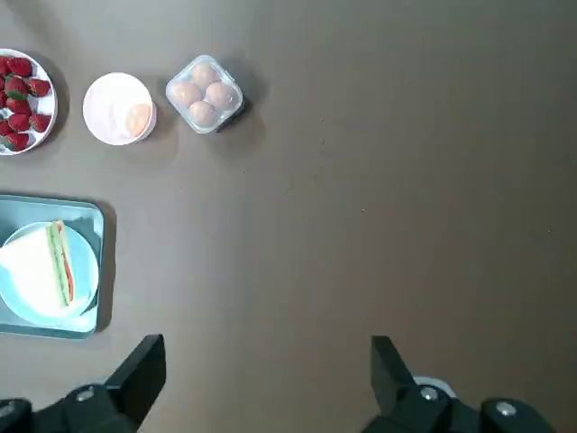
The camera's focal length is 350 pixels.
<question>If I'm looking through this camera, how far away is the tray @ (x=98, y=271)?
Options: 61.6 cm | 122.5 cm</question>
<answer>61.6 cm</answer>
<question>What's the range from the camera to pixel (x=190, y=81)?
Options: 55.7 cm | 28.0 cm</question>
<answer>55.7 cm</answer>
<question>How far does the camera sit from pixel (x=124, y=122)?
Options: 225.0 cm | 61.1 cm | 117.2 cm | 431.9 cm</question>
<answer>61.1 cm</answer>
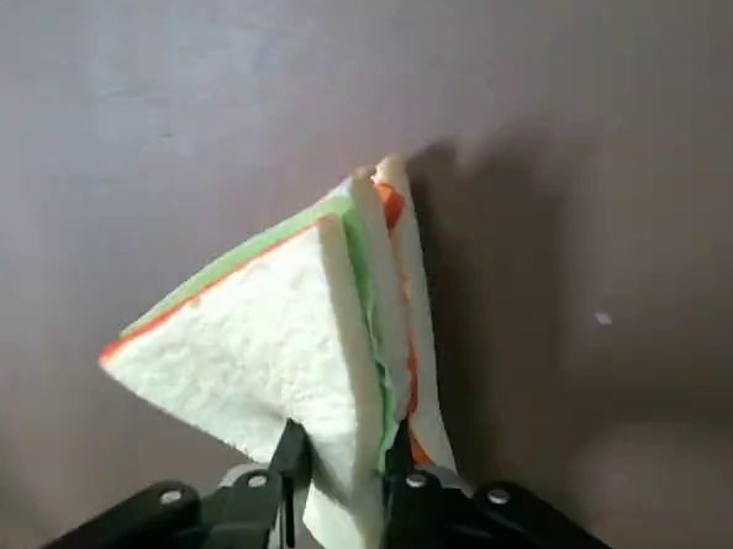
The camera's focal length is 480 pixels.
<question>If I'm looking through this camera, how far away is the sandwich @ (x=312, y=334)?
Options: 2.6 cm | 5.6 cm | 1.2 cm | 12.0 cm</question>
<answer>12.0 cm</answer>
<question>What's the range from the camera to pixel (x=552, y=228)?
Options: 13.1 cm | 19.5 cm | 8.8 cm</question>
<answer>13.1 cm</answer>
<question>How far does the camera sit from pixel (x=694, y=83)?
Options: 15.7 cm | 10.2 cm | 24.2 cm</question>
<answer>10.2 cm</answer>
